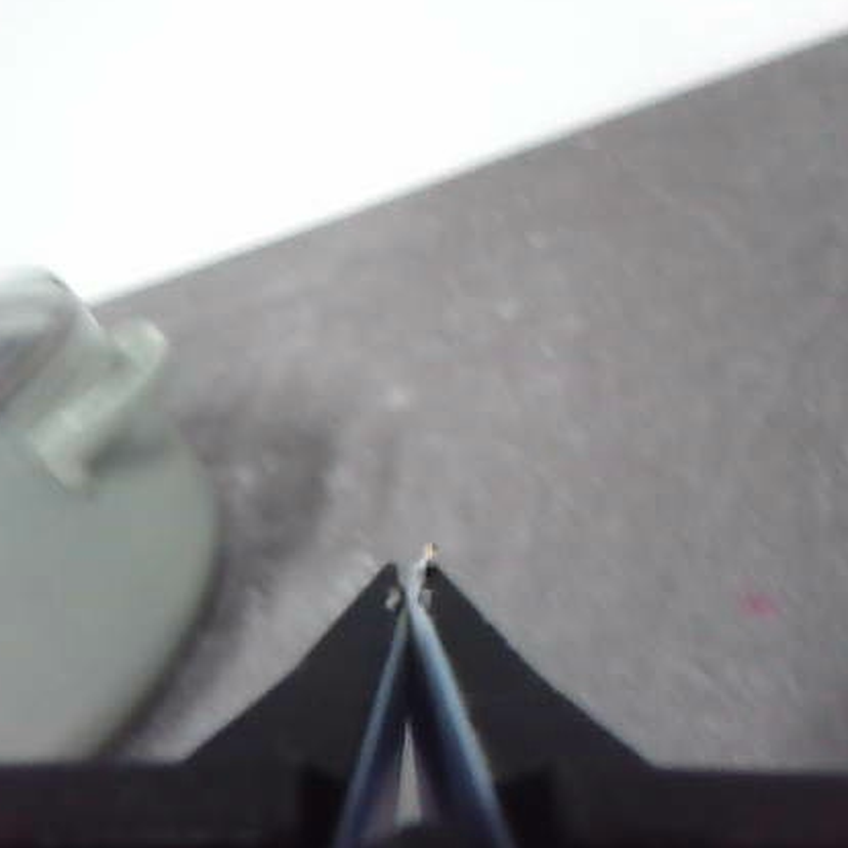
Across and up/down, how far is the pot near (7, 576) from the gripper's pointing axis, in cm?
It's 13.3 centimetres left and 9.1 centimetres down in the gripper's frame.

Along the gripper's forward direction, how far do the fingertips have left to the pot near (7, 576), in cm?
Roughly 15.2 centimetres ahead of the tips.

